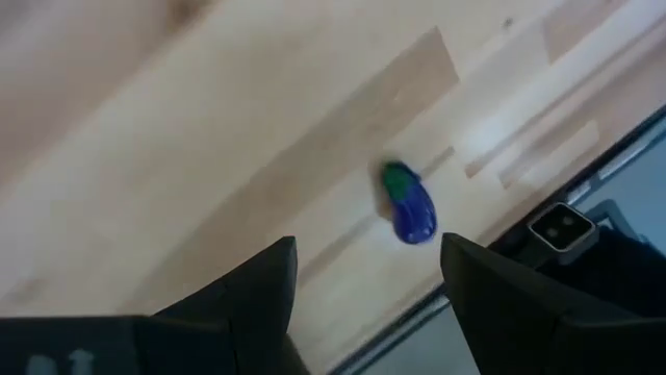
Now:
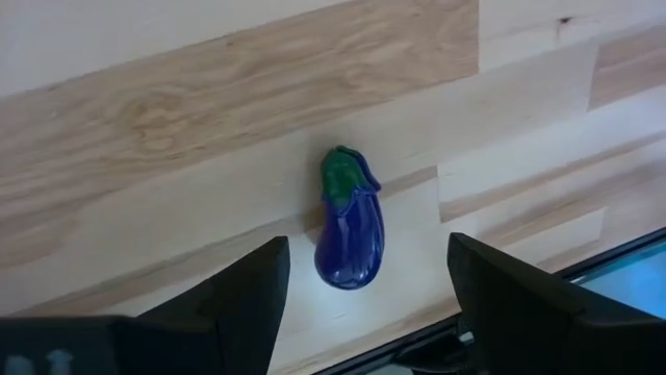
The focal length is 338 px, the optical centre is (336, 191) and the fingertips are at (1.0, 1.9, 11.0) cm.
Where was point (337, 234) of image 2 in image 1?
[405, 214]
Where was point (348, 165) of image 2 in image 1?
[398, 175]
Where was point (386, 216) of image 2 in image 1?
[430, 190]
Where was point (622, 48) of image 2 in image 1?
[559, 15]
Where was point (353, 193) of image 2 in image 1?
[406, 190]
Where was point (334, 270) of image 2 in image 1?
[408, 234]
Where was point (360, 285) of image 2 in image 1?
[429, 236]
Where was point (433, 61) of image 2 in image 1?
[428, 89]
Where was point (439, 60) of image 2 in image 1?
[432, 86]
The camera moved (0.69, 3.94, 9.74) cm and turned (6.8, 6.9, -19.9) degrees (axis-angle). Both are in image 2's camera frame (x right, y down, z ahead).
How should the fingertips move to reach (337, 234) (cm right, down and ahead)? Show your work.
Same point in image 1: (405, 214)
Lens distortion: small
Corrected for the turn = (405, 214) rotated by (-6.8, -6.9, 19.9) degrees = (346, 269)
Parallax in y = 269 - 234 = 35 px
Pixels from centre = 269 - 191 = 78 px
Depth = (focal length * move down - pixels from centre * move ahead) / parallax = (338 * 3.94 - 78 * 9.74) / 35 = (1331.72 - 759.72) / 35 = 572 / 35 = 16.3 cm
Right of the camera = (x - centre x) * depth / focal length = (337 - 336) * 16.3 / 338 = 0.0 cm
Down from the camera = (y - centre y) * depth / focal length = (234 - 191) * 16.3 / 338 = 2.1 cm
Offset = (right, down, depth) - fingertips = (0.0, 2.1, 16.3) - (1.0, 1.9, 11.0) = (-1.0, 0.2, 5.3) cm
Would the fingertips close on that exact spot? no
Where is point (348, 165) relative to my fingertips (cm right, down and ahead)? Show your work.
Same point in image 1: (398, 175)
Lens distortion: small
Corrected for the turn = (398, 175) rotated by (-6.8, -6.9, 19.9) degrees = (352, 229)
Parallax in y = 229 - 165 = 64 px
Pixels from centre = 229 - 191 = 38 px
Depth = (focal length * move down - pixels from centre * move ahead) / parallax = (338 * 3.94 - 38 * 9.74) / 64 = (1331.72 - 370.12) / 64 = 961.6 / 64 = 15.0 cm
Right of the camera = (x - centre x) * depth / focal length = (348 - 336) * 15.0 / 338 = 0.5 cm
Down from the camera = (y - centre y) * depth / focal length = (165 - 191) * 15.0 / 338 = -1.2 cm
Offset = (right, down, depth) - fingertips = (0.5, -1.2, 15.0) - (1.0, 1.9, 11.0) = (-0.5, -3.1, 4.0) cm
Would the fingertips close on that exact spot? no
